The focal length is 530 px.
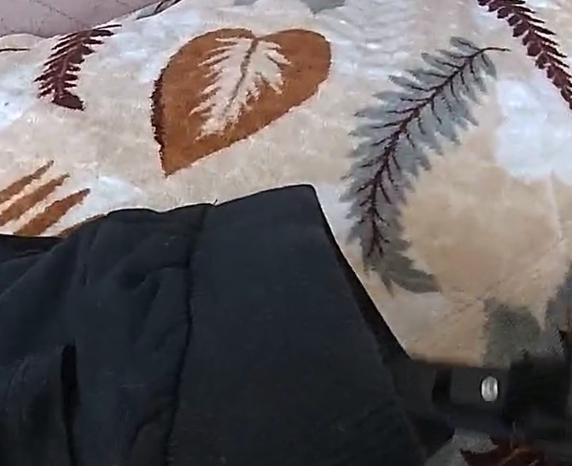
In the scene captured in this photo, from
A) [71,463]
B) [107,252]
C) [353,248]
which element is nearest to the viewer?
[71,463]

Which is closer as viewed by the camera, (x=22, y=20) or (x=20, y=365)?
(x=20, y=365)

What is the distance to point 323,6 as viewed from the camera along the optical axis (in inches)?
16.07

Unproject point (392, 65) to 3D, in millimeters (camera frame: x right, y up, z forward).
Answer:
(78, 117, 353)

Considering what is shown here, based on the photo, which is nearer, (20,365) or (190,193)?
(20,365)

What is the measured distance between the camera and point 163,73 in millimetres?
331

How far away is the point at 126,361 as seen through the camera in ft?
0.499

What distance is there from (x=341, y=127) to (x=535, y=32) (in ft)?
0.884

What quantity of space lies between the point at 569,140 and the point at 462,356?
0.558 feet

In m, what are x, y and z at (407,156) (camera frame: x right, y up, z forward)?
(0.071, 0.044, 0.295)

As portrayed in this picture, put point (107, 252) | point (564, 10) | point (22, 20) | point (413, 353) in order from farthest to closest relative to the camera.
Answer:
1. point (564, 10)
2. point (22, 20)
3. point (413, 353)
4. point (107, 252)

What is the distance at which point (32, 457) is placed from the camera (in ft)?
0.428

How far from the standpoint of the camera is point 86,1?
1.285 ft

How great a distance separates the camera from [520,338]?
0.230 m

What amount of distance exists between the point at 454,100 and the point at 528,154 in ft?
0.208

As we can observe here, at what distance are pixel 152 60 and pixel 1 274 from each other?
0.700ft

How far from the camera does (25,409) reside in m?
0.136

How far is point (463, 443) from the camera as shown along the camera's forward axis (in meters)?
0.198

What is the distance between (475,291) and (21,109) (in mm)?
281

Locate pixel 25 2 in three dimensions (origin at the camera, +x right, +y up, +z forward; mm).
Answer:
(-204, 197, 366)

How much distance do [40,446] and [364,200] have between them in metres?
0.196

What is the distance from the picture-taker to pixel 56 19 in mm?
388

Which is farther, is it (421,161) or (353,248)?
(421,161)
